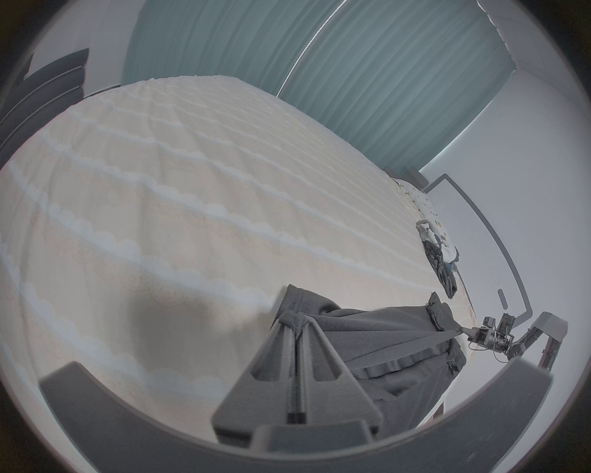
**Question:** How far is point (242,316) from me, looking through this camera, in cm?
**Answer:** 12.1

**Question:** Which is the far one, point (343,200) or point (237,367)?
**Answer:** point (343,200)

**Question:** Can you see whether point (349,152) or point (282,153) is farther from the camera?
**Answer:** point (349,152)

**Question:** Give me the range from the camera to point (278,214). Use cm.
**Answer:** 21.2

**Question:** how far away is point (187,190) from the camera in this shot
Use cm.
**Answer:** 15.4

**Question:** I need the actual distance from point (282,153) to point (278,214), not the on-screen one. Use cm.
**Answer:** 19.0

